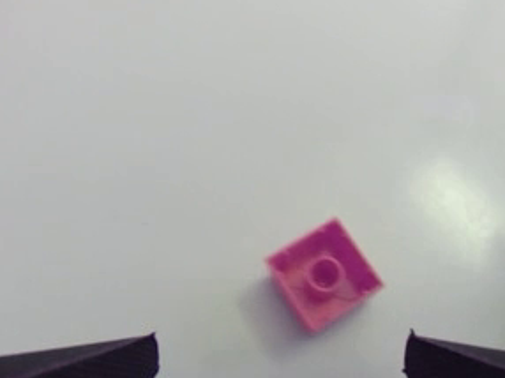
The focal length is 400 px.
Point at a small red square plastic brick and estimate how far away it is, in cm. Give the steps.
Location: (325, 279)
Opposite edges: (299, 239), (347, 311)
Span in pixels = √((347 − 299)² + (311 − 239)²) = 87 px
Real span ≈ 3.1 cm
Distance = focal length × real span / span in pixels = 400 × 3.1 / 87 = 14.3 cm
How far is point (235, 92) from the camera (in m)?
0.194
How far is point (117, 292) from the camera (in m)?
0.164
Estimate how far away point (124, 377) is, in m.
0.088
